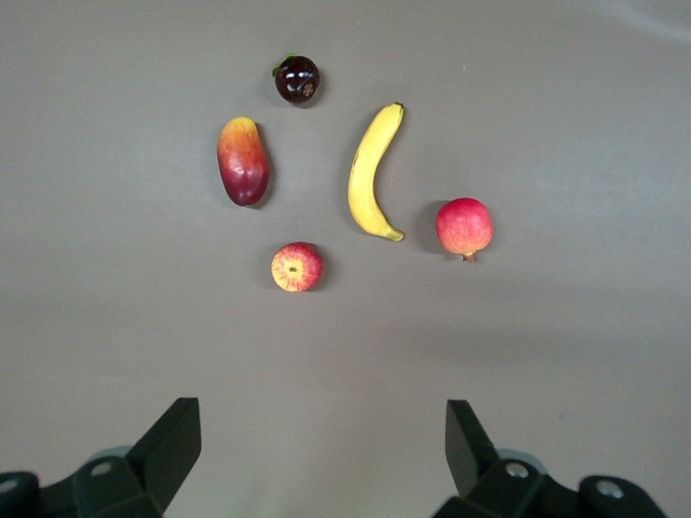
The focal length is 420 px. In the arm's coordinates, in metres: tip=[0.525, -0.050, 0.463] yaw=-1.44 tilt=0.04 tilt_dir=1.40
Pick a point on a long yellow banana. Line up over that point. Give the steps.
Long yellow banana: at (365, 210)
Where the gripper would land: (354, 280)
Offset right in the image ≈ 0.019 m
Offset up in the image ≈ 0.102 m
Image right, in the arm's axes = (cos(yaw), sin(yaw)) = (cos(-1.44), sin(-1.44)) = (0.130, -0.991)
Image up, in the arm's axes = (-sin(yaw), cos(yaw)) = (0.991, 0.130)
Move = offset right * image right + offset up * image up = 0.019 * (0.130, -0.991) + 0.102 * (0.991, 0.130) = (0.104, -0.006) m
New position = tip + move = (0.525, -0.050) + (0.104, -0.006) = (0.629, -0.056) m
Length of the move = sqrt(0.104^2 + (-0.006)^2) = 0.104 m
Lined up already (within 0.02 m)? 0.104 >= 0.02, so no
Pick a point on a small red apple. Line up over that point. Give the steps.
Small red apple: at (298, 263)
Where the gripper would land: (354, 280)
Offset right in the image ≈ -0.073 m
Offset up in the image ≈ 0.032 m
Image right, in the arm's axes = (cos(yaw), sin(yaw)) = (cos(-1.44), sin(-1.44)) = (0.130, -0.991)
Image up, in the arm's axes = (-sin(yaw), cos(yaw)) = (0.991, 0.130)
Move = offset right * image right + offset up * image up = -0.073 * (0.130, -0.991) + 0.032 * (0.991, 0.130) = (0.022, 0.077) m
New position = tip + move = (0.525, -0.050) + (0.022, 0.077) = (0.547, 0.027) m
Length of the move = sqrt(0.022^2 + 0.077^2) = 0.080 m
Lined up already (within 0.02 m)? 0.080 >= 0.02, so no
